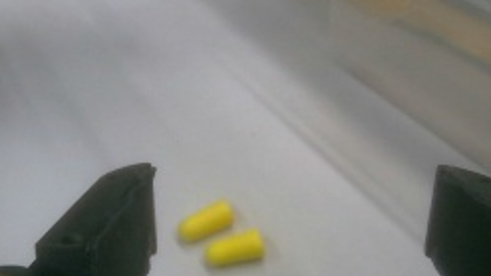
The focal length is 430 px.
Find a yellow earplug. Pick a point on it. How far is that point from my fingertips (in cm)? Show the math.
Where the fingertips would meet: at (285, 185), depth ≈ 11.2 cm
Yellow earplug: at (213, 219), depth ≈ 19.1 cm
Ahead = object depth − fingertip depth = 19.1 − 11.2 = 7.9 cm
Right of the fingertips ≈ -2.6 cm
Down from the fingertips ≈ 1.9 cm
Straight-line distance = √(ahead² + right² + down²) = √(7.9² + (-2.6)² + 1.9²) = 8.5 cm
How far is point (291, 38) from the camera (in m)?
0.293
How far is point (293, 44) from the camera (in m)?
0.288
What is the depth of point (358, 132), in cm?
23.6
